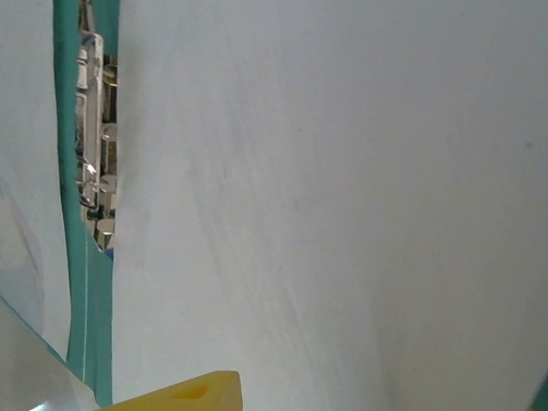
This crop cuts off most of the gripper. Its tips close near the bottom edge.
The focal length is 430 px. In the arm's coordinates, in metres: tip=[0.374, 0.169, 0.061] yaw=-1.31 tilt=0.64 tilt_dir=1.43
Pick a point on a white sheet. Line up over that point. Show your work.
White sheet: pixel (377, 170)
Going straight down, the gripper lands at: (402, 323)
Error right in the image ≈ -0.010 m
Error up in the image ≈ 0.045 m
Image right, in the arm's axes = (cos(yaw), sin(yaw)) = (cos(-1.31), sin(-1.31)) = (0.258, -0.966)
Image up, in the arm's axes = (-sin(yaw), cos(yaw)) = (0.966, 0.258)
Move = error right * image right + error up * image up = -0.010 * (0.258, -0.966) + 0.045 * (0.966, 0.258) = (0.041, 0.021) m
Goal = tip + move = (0.374, 0.169) + (0.041, 0.021) = (0.415, 0.190) m
Distance to move = sqrt(0.041^2 + 0.021^2) = 0.046 m
Lined up to begin with (within 0.02 m)? 0.046 >= 0.02, so no
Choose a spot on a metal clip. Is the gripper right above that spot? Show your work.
Metal clip: pixel (96, 83)
Going straight down, the gripper lands at: (402, 323)
Error right in the image ≈ -0.124 m
Error up in the image ≈ 0.074 m
Image right, in the arm's axes = (cos(yaw), sin(yaw)) = (cos(-1.31), sin(-1.31)) = (0.258, -0.966)
Image up, in the arm's axes = (-sin(yaw), cos(yaw)) = (0.966, 0.258)
Move = error right * image right + error up * image up = -0.124 * (0.258, -0.966) + 0.074 * (0.966, 0.258) = (0.039, 0.139) m
Goal = tip + move = (0.374, 0.169) + (0.039, 0.139) = (0.413, 0.308) m
Distance to move = sqrt(0.039^2 + 0.139^2) = 0.144 m
Lined up (within 0.02 m)? 0.144 >= 0.02, so no
